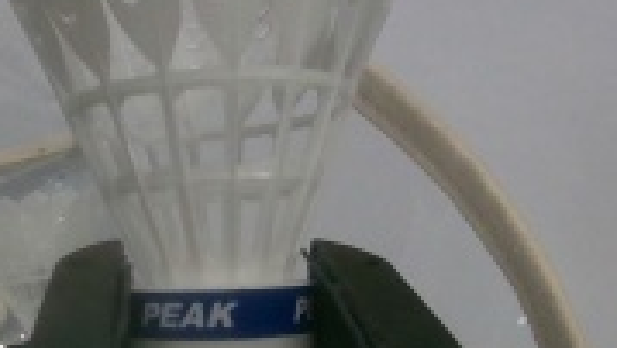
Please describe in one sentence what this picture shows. A white shuttlecock with a blue band reading "PEAK" is positioned between two dark gripper fingers, with a curved beige rim behind it against a pale grey background.
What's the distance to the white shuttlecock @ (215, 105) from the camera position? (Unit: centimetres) 8.6 centimetres
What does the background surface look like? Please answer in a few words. A plain, pale grey surface
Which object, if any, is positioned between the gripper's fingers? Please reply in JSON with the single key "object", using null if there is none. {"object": "shuttlecock"}
